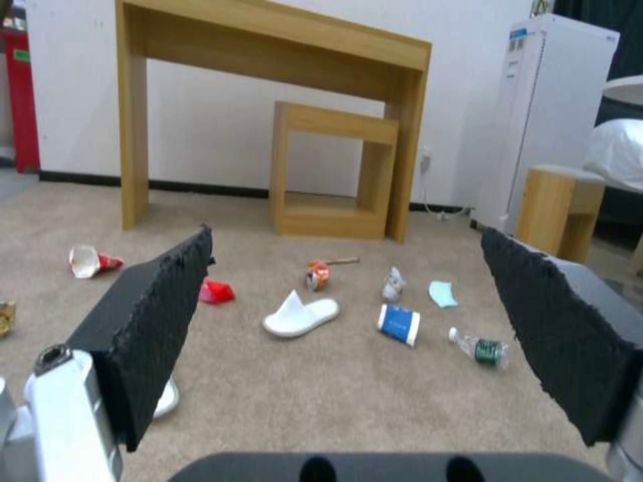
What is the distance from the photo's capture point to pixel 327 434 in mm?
652

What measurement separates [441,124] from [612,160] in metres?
1.302

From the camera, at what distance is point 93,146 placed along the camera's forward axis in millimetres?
1807

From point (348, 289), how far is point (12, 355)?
93.2 cm

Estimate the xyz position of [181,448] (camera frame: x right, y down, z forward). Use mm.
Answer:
(-257, 286, 579)

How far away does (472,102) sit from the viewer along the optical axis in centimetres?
240.4

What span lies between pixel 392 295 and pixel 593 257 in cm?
184.0

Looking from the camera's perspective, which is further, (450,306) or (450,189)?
(450,189)

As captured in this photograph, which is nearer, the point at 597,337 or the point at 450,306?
the point at 597,337

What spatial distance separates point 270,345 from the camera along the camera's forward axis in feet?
2.829

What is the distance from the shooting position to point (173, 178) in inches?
77.47

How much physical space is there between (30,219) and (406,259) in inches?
65.01

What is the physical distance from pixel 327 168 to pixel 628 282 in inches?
71.76

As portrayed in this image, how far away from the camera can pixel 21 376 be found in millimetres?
663

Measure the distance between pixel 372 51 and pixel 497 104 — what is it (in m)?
1.066

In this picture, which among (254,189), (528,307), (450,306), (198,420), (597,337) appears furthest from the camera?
(254,189)

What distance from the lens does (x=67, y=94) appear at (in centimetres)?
172.6

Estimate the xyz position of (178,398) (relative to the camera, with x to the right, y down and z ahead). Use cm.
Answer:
(-29.2, 24.3, 64.8)

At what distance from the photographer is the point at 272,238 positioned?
1532mm

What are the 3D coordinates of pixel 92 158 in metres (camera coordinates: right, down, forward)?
(-1.311, -0.347, 1.816)

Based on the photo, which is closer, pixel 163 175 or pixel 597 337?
pixel 597 337

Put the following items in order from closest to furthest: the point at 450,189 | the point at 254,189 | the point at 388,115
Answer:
the point at 388,115, the point at 254,189, the point at 450,189

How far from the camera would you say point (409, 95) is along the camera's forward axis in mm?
1667
